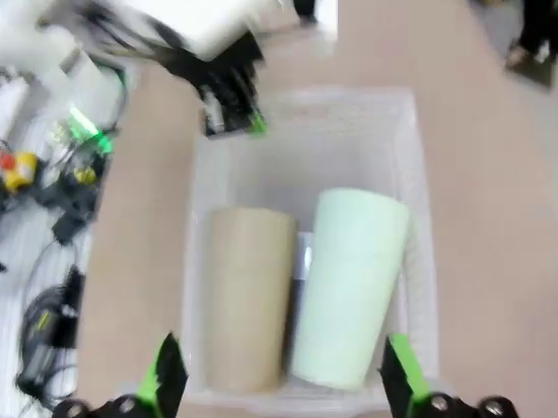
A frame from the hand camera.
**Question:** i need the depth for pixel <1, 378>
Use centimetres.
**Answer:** Around 53.9 centimetres

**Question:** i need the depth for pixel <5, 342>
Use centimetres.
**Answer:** Around 57.5 centimetres

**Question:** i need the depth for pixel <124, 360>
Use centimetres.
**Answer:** Around 37.2 centimetres

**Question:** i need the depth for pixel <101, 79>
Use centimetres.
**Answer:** Around 70.1 centimetres

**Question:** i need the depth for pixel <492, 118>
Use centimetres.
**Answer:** Around 40.9 centimetres

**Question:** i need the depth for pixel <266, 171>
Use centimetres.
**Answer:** Around 44.1 centimetres

